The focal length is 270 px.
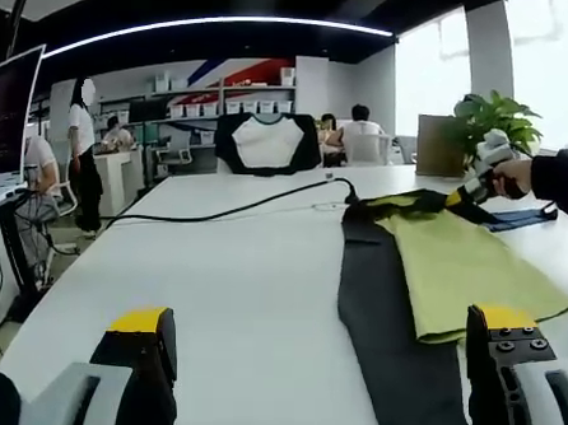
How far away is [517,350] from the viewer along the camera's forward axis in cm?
5.6

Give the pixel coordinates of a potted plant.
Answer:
[487, 125]

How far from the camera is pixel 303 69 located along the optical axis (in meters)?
4.77

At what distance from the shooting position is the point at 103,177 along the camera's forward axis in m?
2.64

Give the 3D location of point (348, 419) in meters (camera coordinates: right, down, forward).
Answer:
(0.034, 0.131, 0.127)

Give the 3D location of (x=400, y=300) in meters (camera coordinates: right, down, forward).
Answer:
(0.113, 0.091, 0.239)

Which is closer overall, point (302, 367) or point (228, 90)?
point (302, 367)

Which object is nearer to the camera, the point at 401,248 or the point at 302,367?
the point at 302,367

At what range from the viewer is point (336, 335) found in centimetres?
20.9

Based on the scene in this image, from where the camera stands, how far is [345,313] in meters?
0.23

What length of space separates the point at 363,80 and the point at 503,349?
5.69m

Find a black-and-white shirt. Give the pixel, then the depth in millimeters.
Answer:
(268, 149), 1165 millimeters

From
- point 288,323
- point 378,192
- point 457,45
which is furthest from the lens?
point 457,45

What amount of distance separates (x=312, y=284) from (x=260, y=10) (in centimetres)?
427.5

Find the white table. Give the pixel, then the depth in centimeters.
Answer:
(226, 309), 24.9 centimeters

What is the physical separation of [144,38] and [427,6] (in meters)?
4.75

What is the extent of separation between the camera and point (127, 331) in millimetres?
82

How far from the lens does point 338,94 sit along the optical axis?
4972 mm

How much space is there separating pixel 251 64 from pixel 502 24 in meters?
4.48

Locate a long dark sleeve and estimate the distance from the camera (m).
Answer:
(397,348), 0.179 m

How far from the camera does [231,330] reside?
0.721 ft
